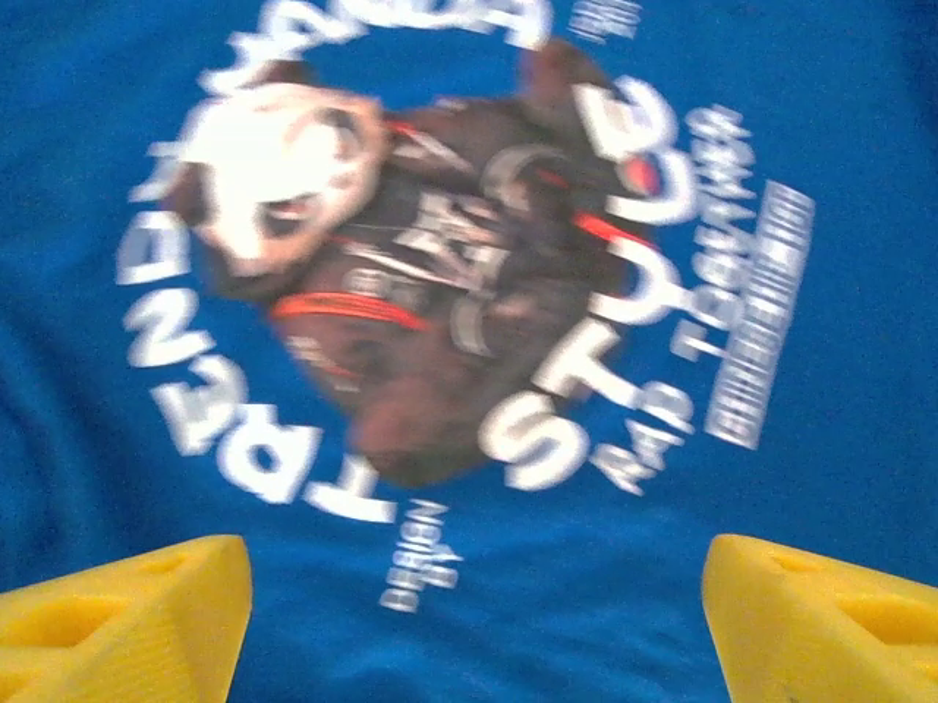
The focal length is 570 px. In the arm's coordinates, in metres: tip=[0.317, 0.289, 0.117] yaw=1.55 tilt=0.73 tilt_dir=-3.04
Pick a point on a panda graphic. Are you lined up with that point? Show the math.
Panda graphic: pixel (425, 279)
Spot straight below the gripper: (509, 533)
Error right in the image ≈ -0.029 m
Error up in the image ≈ 0.088 m
Image right, in the arm's axes = (cos(yaw), sin(yaw)) = (cos(1.55), sin(1.55)) = (0.021, 1.000)
Image up, in the arm's axes = (-sin(yaw), cos(yaw)) = (-1.000, 0.021)
Move = error right × image right + error up × image up = -0.029 × (0.021, 1.000) + 0.088 × (-1.000, 0.021) = (-0.089, -0.027) m
Goal = tip + move = (0.317, 0.289) + (-0.089, -0.027) = (0.228, 0.262) m
Distance to move = √((-0.089)² + (-0.027)²) = 0.093 m
Lined up (within 0.02 m)? 0.093 ≥ 0.02, so no
